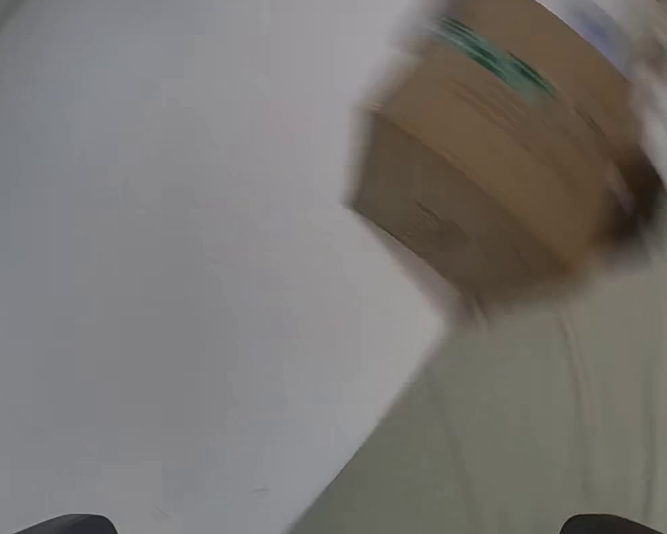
What is the distance between the camera and point (193, 411) (meters)?
1.16 m

How far off is point (296, 192) from whoever took this picture (meters)?
1.27 m

In this picture, how far from the camera is point (286, 282) (meters)?
1.23 m

Along the viewing direction, how far away is point (250, 102) (meters)?
1.31 m

Estimate depth: point (166, 36). Answer in meters.
1.36 m

What's the distance between point (250, 102) and point (123, 404) (meters)?
1.16 m

